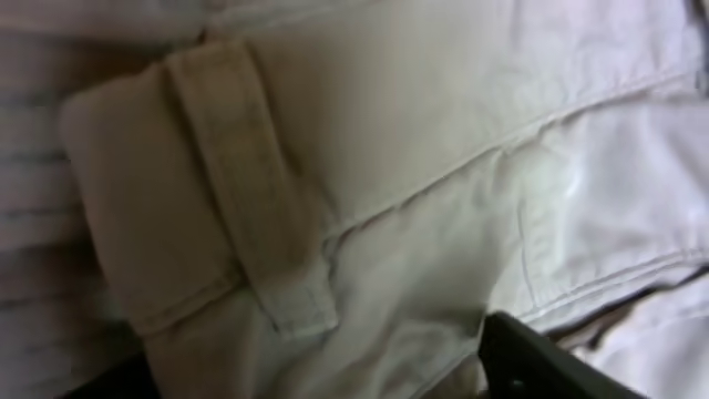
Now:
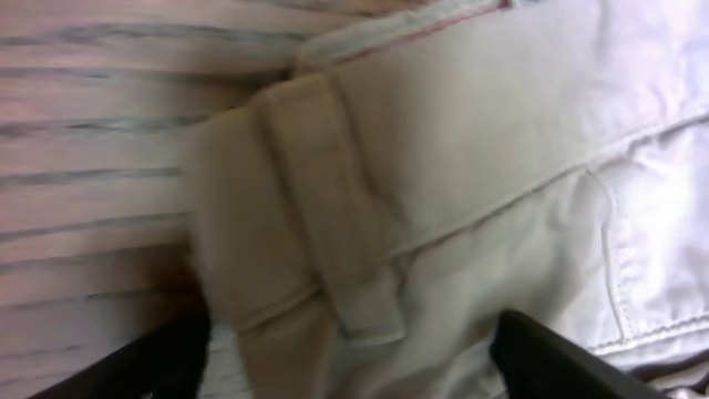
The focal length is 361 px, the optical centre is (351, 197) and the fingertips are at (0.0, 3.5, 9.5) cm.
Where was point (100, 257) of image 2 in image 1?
out of view
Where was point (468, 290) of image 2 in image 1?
[400, 273]
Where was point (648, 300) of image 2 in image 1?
[554, 272]
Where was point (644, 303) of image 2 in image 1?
[551, 274]
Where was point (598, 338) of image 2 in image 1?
[518, 310]
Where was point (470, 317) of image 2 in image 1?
[403, 300]
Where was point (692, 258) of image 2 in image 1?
[587, 232]
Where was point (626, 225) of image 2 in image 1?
[538, 204]
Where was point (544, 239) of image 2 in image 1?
[471, 219]
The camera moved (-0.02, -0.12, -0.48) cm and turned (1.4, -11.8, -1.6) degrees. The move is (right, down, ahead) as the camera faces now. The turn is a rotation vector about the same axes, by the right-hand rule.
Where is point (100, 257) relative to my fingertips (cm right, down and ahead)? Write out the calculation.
Match in image 1: out of view, so can't triangulate
Depth by eye ~ 8.7 cm
Right of the camera = (x - centre x) * depth / focal length = (100 - 351) * 8.7 / 361 = -6.0 cm
Down from the camera = (y - centre y) * depth / focal length = (257 - 197) * 8.7 / 361 = 1.4 cm
From the fingertips = (right, down, depth) - fingertips = (-6.0, 1.4, 8.7) - (0.0, 3.5, 9.5) = (-6.0, -2.1, -0.8) cm
Would closing now pinch that exact spot? no
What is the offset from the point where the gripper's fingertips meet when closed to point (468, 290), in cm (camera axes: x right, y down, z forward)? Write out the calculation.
Match in image 1: (400, 273)
Lens distortion: small
Without the rotation = (400, 273) rotated by (-1.4, 11.8, 1.6) degrees = (477, 289)
Shift in x = 477 - 468 = 9 px, too small to triangulate
Depth by eye ~ 8.8 cm
Right of the camera = (x - centre x) * depth / focal length = (468 - 351) * 8.8 / 361 = 2.9 cm
Down from the camera = (y - centre y) * depth / focal length = (290 - 197) * 8.8 / 361 = 2.3 cm
From the fingertips = (right, down, depth) - fingertips = (2.9, 2.3, 8.8) - (0.0, 3.5, 9.5) = (2.9, -1.2, -0.7) cm
Would closing now pinch that exact spot? maybe
